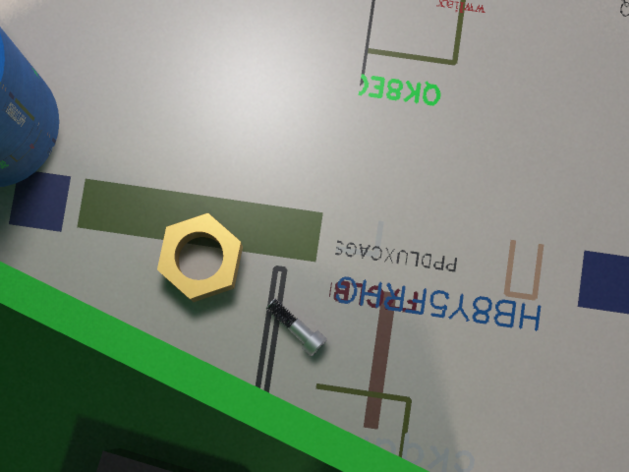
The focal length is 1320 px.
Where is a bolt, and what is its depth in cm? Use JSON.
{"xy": [298, 327], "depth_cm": 67.3}
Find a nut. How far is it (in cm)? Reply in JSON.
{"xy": [189, 233], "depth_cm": 66.9}
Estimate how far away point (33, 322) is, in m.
0.68
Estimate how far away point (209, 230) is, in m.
0.67
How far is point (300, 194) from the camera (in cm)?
69.2
